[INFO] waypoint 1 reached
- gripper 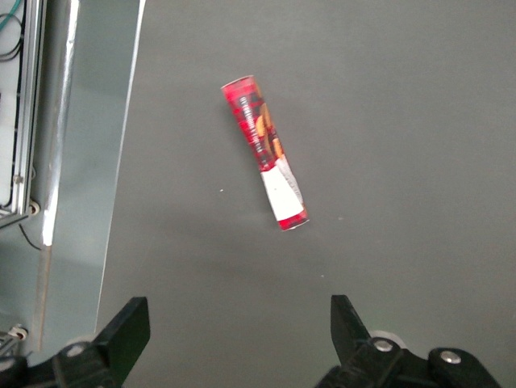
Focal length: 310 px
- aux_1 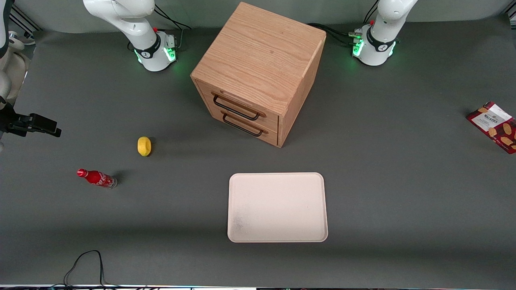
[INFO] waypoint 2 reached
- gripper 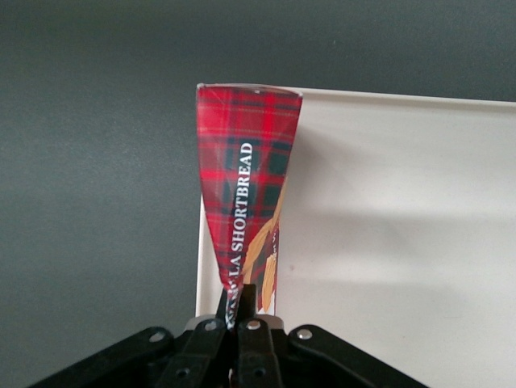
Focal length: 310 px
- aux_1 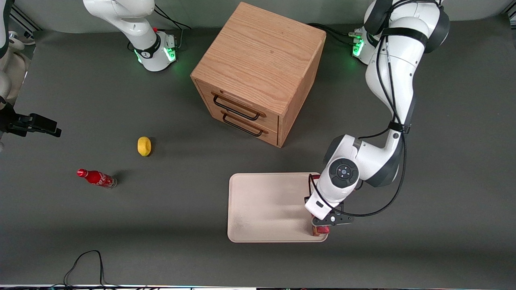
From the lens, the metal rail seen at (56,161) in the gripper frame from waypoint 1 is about 133cm away.
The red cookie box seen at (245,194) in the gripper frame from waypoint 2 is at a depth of 12cm.
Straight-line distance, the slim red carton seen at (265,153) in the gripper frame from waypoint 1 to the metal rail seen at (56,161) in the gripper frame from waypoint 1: 127cm.
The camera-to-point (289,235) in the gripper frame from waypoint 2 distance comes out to 23cm.
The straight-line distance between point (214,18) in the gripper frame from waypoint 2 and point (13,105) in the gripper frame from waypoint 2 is 16cm.
